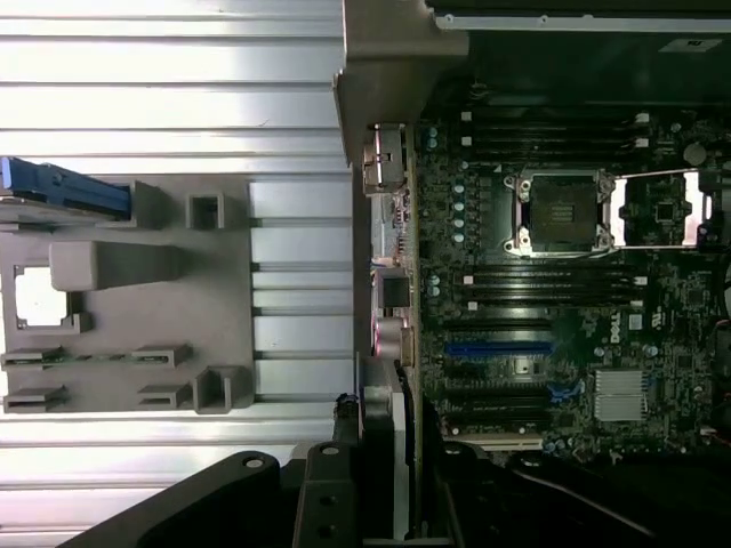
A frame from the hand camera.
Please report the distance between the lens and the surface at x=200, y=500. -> 3.3 in
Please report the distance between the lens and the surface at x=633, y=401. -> 15.3 in
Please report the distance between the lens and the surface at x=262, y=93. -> 15.5 in
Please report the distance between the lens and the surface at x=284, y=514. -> 3.8 in
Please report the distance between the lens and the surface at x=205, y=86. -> 15.4 in
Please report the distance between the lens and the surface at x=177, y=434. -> 16.0 in
